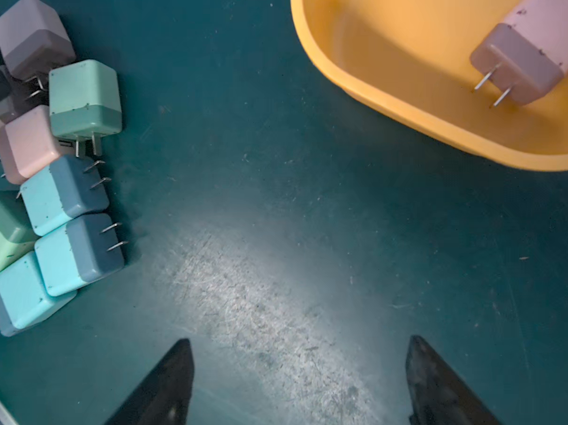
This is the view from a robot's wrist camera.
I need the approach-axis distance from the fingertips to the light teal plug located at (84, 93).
16.1 centimeters
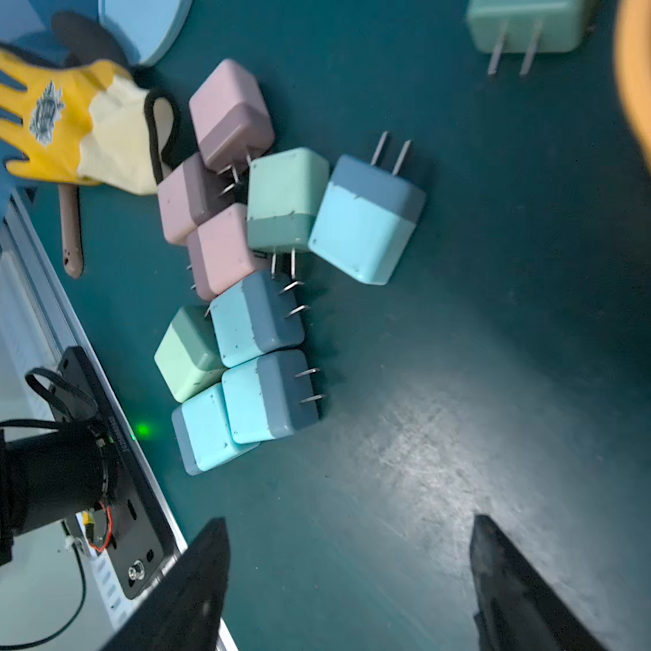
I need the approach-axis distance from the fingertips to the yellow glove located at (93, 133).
24.6 centimeters
